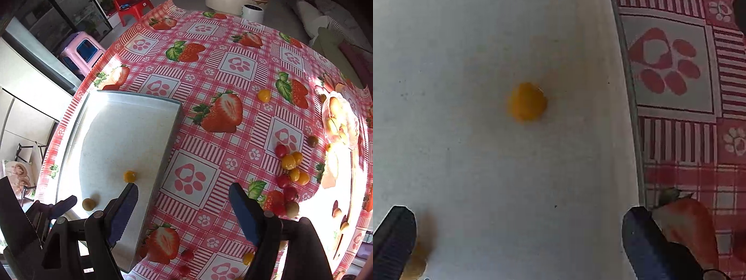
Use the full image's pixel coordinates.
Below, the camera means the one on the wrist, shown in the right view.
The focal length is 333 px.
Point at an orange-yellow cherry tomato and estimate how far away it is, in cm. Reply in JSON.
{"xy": [527, 101], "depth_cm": 17.0}
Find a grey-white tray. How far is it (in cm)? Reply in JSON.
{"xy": [610, 16], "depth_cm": 17.4}
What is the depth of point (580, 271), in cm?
16.2
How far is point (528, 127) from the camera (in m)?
0.18
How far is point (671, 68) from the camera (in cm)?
18.8
